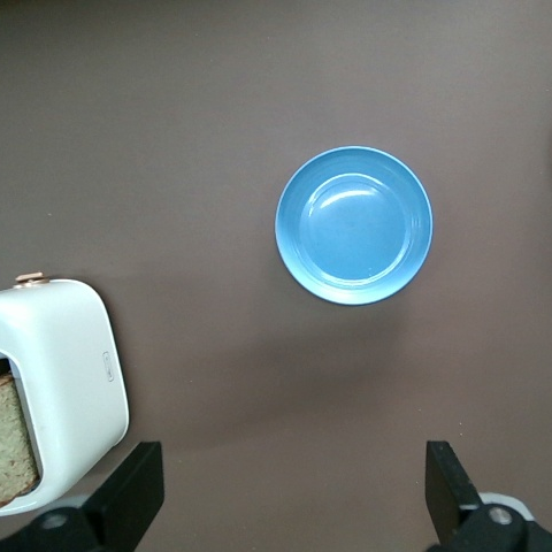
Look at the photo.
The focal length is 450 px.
Could you tell me whether the blue plate located at (355, 219) would fit into a gap 10 inches wide? (Y/N)
Answer:
Y
Measure the straight-line distance from the white toaster located at (43, 328) to the blue plate located at (355, 219).
Answer:
14.8 inches
For the white toaster located at (43, 328) and the blue plate located at (355, 219), whose distance to the camera is larger?
Answer:
the blue plate
